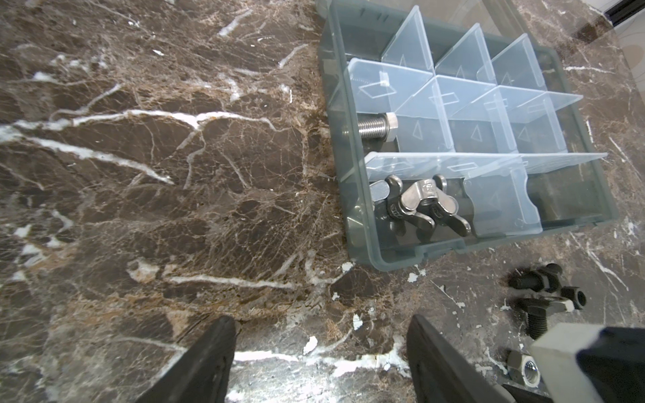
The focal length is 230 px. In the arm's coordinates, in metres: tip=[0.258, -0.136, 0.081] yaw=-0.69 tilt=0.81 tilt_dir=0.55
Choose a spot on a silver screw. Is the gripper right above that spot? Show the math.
Silver screw: at (376, 127)
Where the gripper would land: (286, 304)
Offset right in the image ≈ 0.070 m
Offset up in the image ≈ 0.133 m
Image right, in the arm's axes = (cos(yaw), sin(yaw)) = (cos(-0.69), sin(-0.69)) = (0.771, -0.637)
Image up, in the arm's axes = (-sin(yaw), cos(yaw)) = (0.637, 0.771)
Move = offset right * image right + offset up * image up = 0.070 * (0.771, -0.637) + 0.133 * (0.637, 0.771) = (0.139, 0.058) m
Goal = tip + move = (0.258, -0.136) + (0.139, 0.058) = (0.397, -0.078) m
Distance to move = sqrt(0.139^2 + 0.058^2) = 0.151 m
Lined up (within 0.02 m)? 0.151 >= 0.02, so no
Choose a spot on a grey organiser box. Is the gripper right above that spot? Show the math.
Grey organiser box: at (523, 233)
Where the gripper would land: (286, 304)
Offset right in the image ≈ 0.188 m
Offset up in the image ≈ 0.049 m
Image right, in the arm's axes = (cos(yaw), sin(yaw)) = (cos(-0.69), sin(-0.69)) = (0.771, -0.637)
Image up, in the arm's axes = (-sin(yaw), cos(yaw)) = (0.637, 0.771)
Move = offset right * image right + offset up * image up = 0.188 * (0.771, -0.637) + 0.049 * (0.637, 0.771) = (0.176, -0.082) m
Goal = tip + move = (0.258, -0.136) + (0.176, -0.082) = (0.434, -0.218) m
Distance to move = sqrt(0.176^2 + (-0.082)^2) = 0.194 m
Lined up (within 0.02 m)? 0.194 >= 0.02, so no
